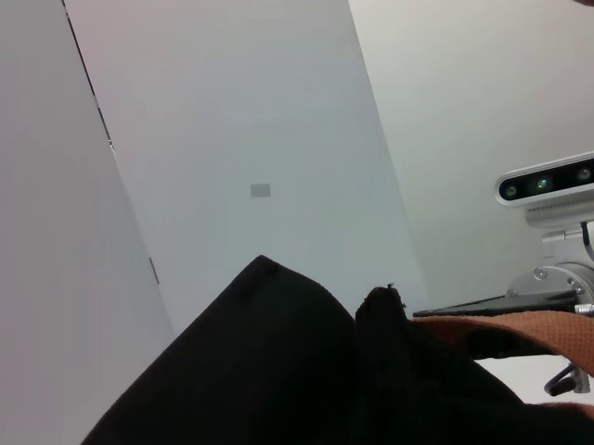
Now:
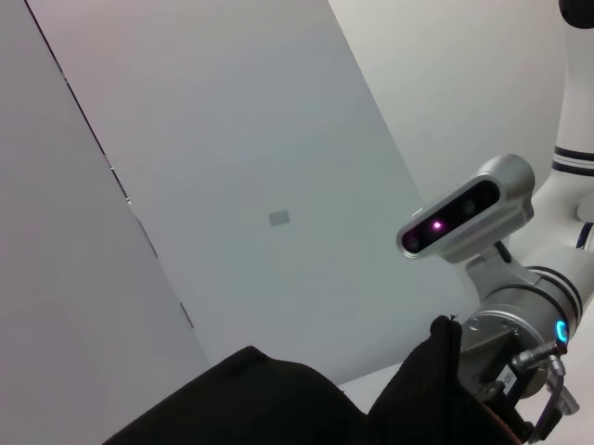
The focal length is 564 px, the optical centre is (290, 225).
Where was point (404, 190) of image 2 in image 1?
[385, 184]
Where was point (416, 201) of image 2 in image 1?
[395, 197]
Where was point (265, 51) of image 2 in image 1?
[274, 23]
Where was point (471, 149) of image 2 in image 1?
[456, 156]
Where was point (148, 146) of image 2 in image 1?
[140, 97]
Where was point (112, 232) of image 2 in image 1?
[92, 176]
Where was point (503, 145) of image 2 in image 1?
[487, 156]
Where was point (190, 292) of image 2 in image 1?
[160, 248]
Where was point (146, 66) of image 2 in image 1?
[151, 15]
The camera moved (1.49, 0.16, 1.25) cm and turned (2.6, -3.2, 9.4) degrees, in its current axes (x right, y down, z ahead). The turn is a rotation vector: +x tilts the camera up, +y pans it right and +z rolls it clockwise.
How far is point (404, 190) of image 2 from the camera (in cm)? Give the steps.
Match in image 1: (385, 184)
Lens distortion: small
Corrected for the turn = (385, 184) rotated by (-2.6, 3.2, -9.4) degrees = (411, 192)
Shift in x = 411 - 404 = 7 px, too small to triangulate
Estimated depth ≈ 85.7 cm
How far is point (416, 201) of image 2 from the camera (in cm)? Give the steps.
Match in image 1: (395, 197)
Lens distortion: small
Corrected for the turn = (395, 197) rotated by (-2.6, 3.2, -9.4) degrees = (424, 203)
Shift in x = 424 - 416 = 8 px, too small to triangulate
Estimated depth ≈ 85.7 cm
